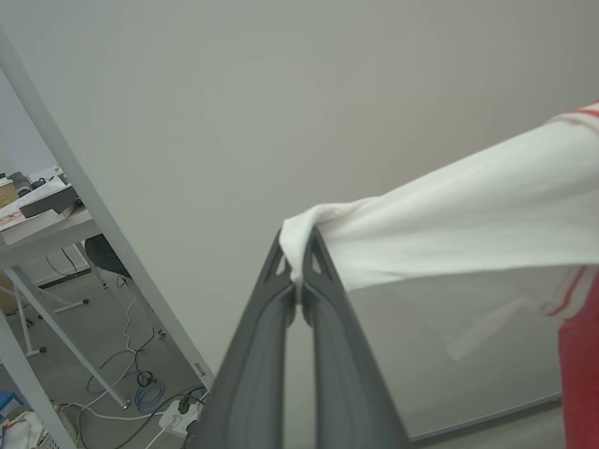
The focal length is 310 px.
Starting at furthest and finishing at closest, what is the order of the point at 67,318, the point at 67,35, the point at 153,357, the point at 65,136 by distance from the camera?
the point at 67,318, the point at 153,357, the point at 65,136, the point at 67,35

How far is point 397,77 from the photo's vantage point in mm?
306

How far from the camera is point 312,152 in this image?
33.7 centimetres

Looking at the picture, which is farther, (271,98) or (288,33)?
(271,98)

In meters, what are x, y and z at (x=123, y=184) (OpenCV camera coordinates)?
(-0.204, -0.047, 0.340)

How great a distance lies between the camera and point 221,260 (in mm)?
417

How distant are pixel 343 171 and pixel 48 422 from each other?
973mm

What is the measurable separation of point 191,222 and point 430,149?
0.296 metres

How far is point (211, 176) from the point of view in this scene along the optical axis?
346 mm

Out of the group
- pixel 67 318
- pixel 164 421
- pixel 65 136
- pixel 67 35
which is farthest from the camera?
pixel 67 318

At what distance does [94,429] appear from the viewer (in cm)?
102.1

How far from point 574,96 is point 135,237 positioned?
1.726 ft

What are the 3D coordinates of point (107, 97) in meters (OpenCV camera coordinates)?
(-0.190, -0.126, 0.285)

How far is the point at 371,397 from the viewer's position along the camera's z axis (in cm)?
5.6

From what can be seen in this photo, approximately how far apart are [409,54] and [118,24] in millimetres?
274

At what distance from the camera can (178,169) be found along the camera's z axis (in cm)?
33.7

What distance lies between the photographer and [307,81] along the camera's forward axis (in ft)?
0.987

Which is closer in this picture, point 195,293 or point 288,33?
point 288,33

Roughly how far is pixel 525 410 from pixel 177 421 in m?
0.915

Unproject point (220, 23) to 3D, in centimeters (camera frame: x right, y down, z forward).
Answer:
(-7.2, -18.5, 26.7)

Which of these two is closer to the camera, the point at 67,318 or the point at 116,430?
the point at 116,430

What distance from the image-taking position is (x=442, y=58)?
300mm

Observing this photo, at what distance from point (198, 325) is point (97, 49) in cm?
39.2
